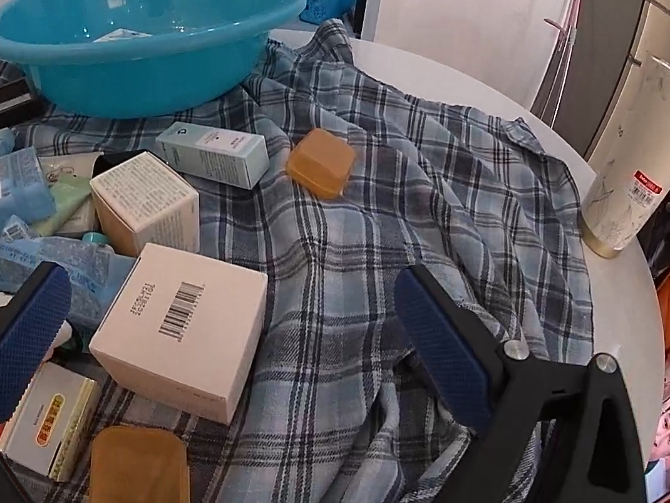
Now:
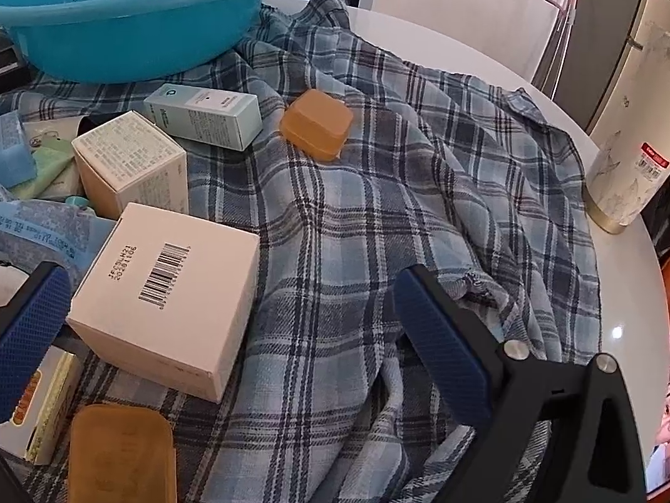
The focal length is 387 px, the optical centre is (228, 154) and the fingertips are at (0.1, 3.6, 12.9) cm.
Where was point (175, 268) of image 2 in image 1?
[191, 305]
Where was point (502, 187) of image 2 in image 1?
[498, 218]
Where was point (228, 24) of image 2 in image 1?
[236, 62]
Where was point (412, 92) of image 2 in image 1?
[413, 127]
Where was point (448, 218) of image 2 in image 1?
[444, 251]
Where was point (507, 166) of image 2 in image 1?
[504, 197]
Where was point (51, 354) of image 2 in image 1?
[73, 380]
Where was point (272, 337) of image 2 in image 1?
[278, 365]
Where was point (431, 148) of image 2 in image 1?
[430, 183]
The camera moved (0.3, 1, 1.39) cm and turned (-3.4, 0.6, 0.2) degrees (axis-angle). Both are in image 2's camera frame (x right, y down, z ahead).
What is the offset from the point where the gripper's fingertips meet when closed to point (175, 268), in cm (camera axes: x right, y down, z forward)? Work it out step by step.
Match in image 1: (191, 305)
Lens distortion: small
Without the rotation = (191, 305) rotated by (3.4, -0.6, -0.2) degrees = (188, 279)
Disparity in x = 188 - 175 = 13 px
Pixels from centre = 188 - 228 = -40 px
Depth = (focal length × move right - pixels from centre × move ahead) / disparity = (387 × 0.3 - (-40) × 1.39) / 13 = (116.1 - (-55.6)) / 13 = 171.7 / 13 = 13.2 cm
Right of the camera = (x - centre x) × depth / focal length = (175 - 228) × 13.2 / 387 = -1.8 cm
Down from the camera = (y - centre y) × depth / focal length = (268 - 154) × 13.2 / 387 = 3.9 cm
Offset = (right, down, depth) - fingertips = (-1.8, 3.9, 13.2) - (0.1, 3.6, 12.9) = (-1.9, 0.3, 0.3) cm
Between the fingers? yes
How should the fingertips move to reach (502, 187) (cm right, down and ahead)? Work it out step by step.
Match in image 1: (498, 218)
Lens distortion: too large to triangulate
Depth by eye ≈ 23.7 cm
Right of the camera ≈ 20.7 cm
Down from the camera ≈ 2.5 cm
Offset = (right, down, depth) - fingertips = (20.7, 2.5, 23.7) - (0.1, 3.6, 12.9) = (20.6, -1.1, 10.8) cm
Between the fingers? no
